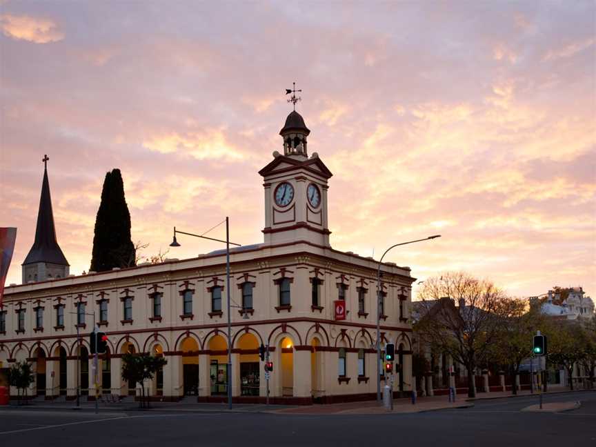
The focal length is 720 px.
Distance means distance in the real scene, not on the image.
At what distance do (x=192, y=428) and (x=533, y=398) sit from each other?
37834 millimetres

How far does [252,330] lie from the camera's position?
49750mm

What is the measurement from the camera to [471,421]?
28828 mm

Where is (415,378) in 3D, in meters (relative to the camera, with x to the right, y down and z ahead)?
(9.75, 12.83, 59.81)

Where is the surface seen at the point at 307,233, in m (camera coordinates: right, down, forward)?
(0.63, 0.67, 48.66)

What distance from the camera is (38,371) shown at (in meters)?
66.3

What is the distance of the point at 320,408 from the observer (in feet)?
143

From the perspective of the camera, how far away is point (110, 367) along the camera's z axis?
2331 inches

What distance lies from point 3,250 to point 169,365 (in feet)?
93.0

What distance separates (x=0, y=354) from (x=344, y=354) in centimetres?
3703

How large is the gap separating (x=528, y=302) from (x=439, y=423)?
4187 cm

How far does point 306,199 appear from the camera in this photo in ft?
162

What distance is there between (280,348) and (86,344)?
2126 centimetres

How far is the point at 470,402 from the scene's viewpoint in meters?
49.9

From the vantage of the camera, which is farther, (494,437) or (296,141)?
(296,141)

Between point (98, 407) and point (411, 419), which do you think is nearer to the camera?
point (411, 419)

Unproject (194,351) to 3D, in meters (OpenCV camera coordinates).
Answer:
(-7.68, 9.53, 53.78)

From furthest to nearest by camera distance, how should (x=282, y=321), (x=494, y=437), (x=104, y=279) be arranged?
(x=104, y=279), (x=282, y=321), (x=494, y=437)

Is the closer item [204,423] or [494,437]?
[494,437]

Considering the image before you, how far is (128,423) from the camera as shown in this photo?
30219mm

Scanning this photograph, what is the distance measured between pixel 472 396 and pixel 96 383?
29544mm

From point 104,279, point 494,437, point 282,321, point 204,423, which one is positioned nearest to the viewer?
point 494,437

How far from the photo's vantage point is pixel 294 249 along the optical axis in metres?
47.9
